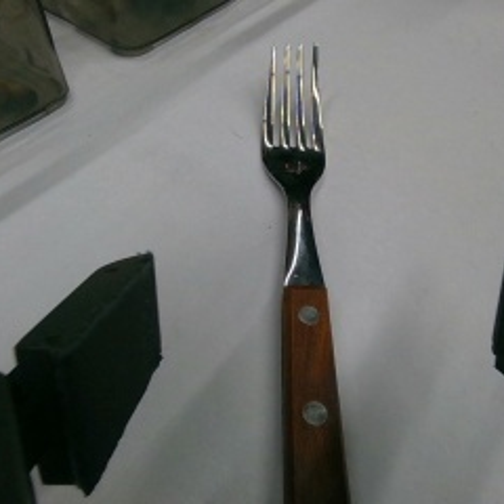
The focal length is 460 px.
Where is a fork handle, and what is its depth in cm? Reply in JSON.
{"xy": [322, 481], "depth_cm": 9.1}
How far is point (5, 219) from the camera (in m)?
0.15
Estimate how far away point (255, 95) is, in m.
0.20
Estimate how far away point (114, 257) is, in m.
0.14
